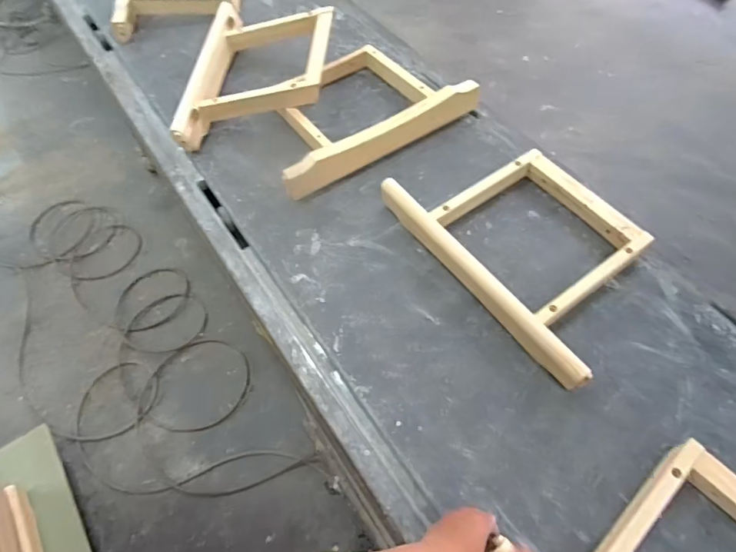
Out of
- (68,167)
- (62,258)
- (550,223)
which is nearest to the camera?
(550,223)

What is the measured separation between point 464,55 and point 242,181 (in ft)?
5.488

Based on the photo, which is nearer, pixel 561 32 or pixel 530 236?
pixel 530 236

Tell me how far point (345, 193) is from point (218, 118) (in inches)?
14.49

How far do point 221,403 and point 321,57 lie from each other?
1081 millimetres

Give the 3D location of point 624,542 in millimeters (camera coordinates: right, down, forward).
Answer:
(329, 342, 594)

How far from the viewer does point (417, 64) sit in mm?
1168

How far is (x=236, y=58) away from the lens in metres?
1.177

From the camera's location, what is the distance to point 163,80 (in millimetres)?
1188

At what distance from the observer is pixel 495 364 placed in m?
0.765

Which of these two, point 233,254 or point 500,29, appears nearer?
point 233,254

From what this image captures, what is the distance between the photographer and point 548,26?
90.26 inches

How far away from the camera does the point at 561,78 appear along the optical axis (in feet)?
7.247

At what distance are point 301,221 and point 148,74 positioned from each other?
0.655 meters

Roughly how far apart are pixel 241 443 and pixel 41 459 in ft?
1.783

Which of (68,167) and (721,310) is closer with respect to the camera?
(721,310)

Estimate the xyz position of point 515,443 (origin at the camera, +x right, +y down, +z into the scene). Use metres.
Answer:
(0.223, 0.253, 0.700)

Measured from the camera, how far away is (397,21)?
2.395m

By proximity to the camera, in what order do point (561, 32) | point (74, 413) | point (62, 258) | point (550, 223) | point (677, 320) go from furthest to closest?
1. point (561, 32)
2. point (62, 258)
3. point (74, 413)
4. point (550, 223)
5. point (677, 320)

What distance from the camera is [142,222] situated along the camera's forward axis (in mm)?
1784

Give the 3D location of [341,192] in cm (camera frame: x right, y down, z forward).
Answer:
(-5.6, -17.4, 96.5)

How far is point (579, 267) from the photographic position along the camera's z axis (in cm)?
82.1

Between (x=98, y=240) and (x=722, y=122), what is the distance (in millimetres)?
2465
